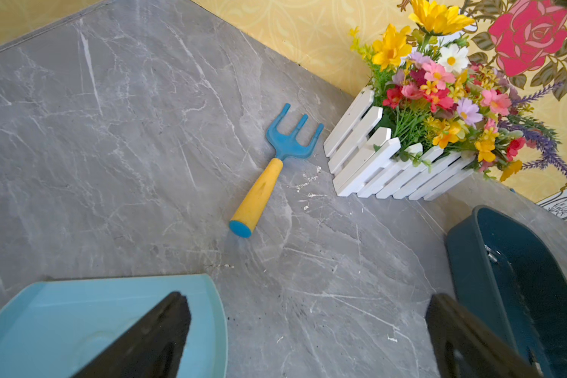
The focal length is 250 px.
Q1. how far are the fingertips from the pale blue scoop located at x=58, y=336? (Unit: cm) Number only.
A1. 19.2

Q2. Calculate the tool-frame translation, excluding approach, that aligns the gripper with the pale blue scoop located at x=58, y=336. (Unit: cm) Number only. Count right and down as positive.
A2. (-16.6, 8.7)

